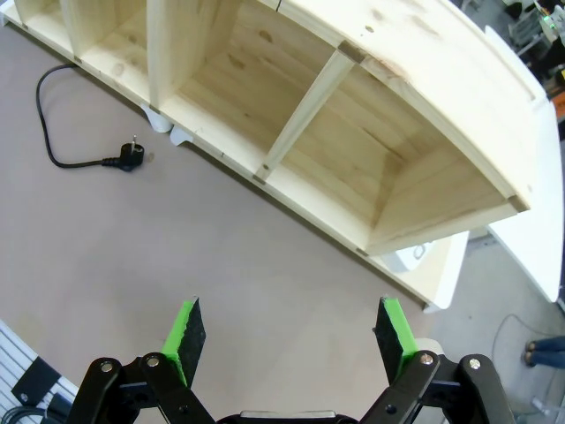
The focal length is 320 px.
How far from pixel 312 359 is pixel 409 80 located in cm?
41.3

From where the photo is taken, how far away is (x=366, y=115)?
1.572ft

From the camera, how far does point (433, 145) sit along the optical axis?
0.451 meters

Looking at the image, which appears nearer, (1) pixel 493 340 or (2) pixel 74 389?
(2) pixel 74 389

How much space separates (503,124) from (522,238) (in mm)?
738

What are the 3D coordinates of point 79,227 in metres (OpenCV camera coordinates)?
(-0.301, 0.012, 0.399)

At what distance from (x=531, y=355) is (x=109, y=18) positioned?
2.980 metres

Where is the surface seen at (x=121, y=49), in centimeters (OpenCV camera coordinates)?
(-26.6, -27.3, 41.7)

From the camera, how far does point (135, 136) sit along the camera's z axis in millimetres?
459

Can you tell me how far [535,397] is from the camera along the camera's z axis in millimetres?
1815

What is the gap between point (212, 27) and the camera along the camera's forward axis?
14.99 inches

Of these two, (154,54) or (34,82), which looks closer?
(154,54)

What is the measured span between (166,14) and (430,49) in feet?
0.833

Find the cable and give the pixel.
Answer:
(47, 134)

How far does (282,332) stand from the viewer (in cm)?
46.1

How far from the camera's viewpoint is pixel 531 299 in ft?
6.619

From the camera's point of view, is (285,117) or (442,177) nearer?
(442,177)

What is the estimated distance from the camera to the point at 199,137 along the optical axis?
1.406 feet
